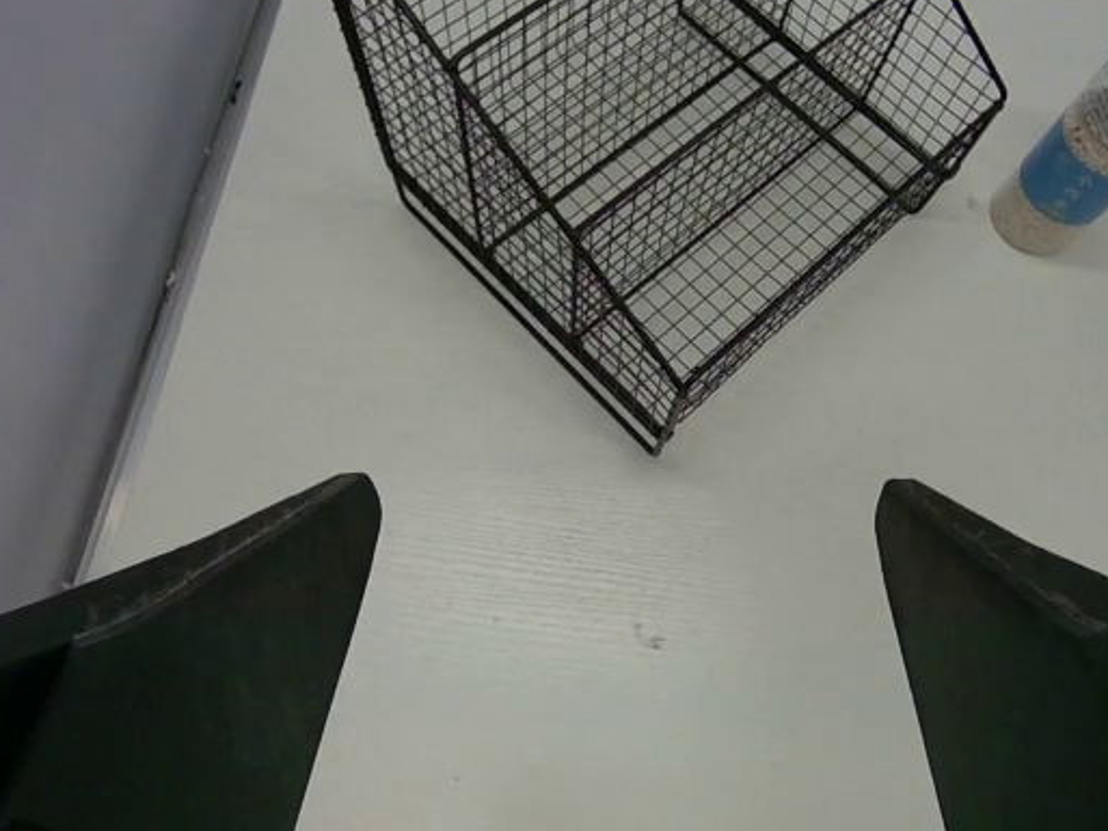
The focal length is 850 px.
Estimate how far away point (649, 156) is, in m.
0.545
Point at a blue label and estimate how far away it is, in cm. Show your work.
Pixel: (1072, 193)
Endpoints: (1033, 151), (1102, 210)
Apparent span = √((1102 - 1033)² + (210 - 151)²) = 91 px
Actual span ≈ 5.3 cm
Depth = focal length × actual span / apparent span = 850 × 5.3 / 91 = 49.5 cm
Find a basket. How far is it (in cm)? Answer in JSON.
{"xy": [664, 89], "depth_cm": 56.5}
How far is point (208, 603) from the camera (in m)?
0.094
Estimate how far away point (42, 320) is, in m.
0.448
